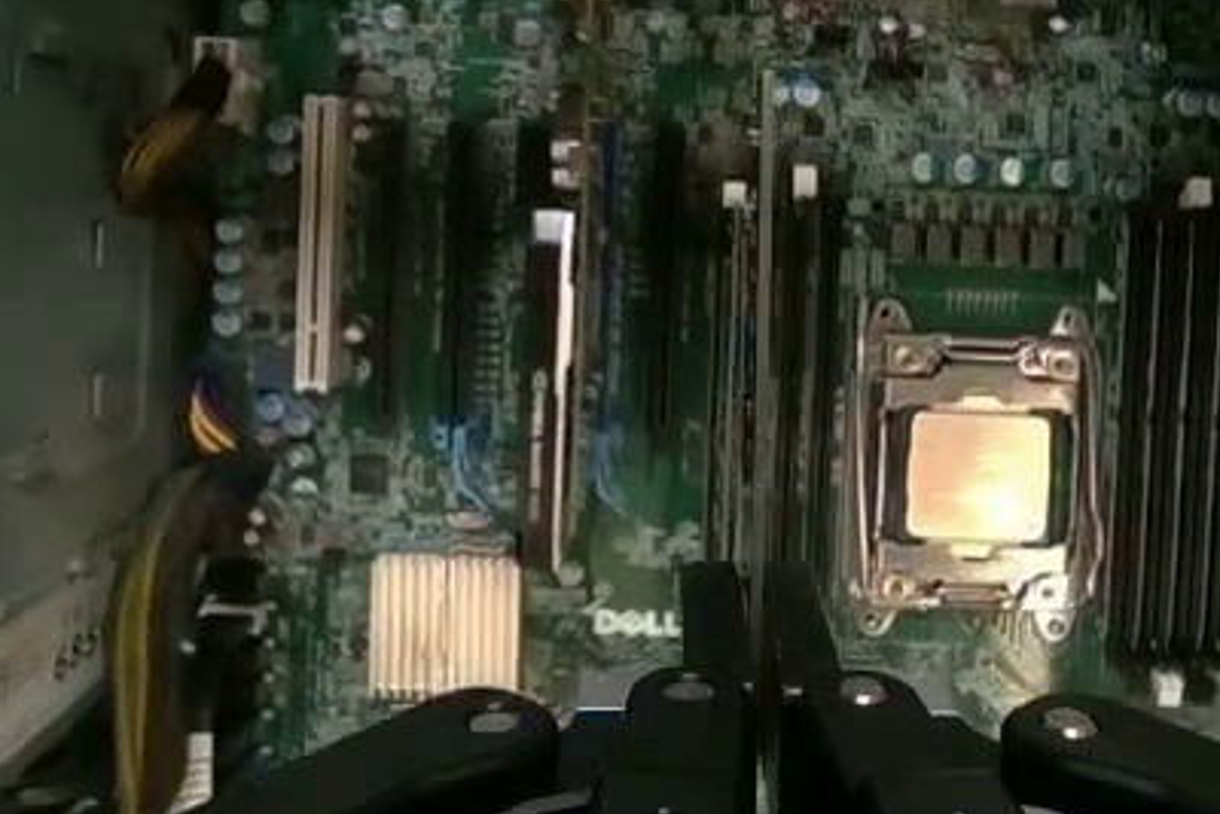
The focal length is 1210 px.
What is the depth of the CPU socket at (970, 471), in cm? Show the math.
Actual size ≈ 8.2 cm
Endpoints: (961, 607), (979, 337)
Size in pixels = √((979 - 961)² + (607 - 337)²) = 271 px
Depth = focal length × actual size / size in pixels = 1210 × 8.2 / 271 = 36.6 cm
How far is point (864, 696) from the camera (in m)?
0.109
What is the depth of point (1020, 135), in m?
0.363
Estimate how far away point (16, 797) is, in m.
0.285
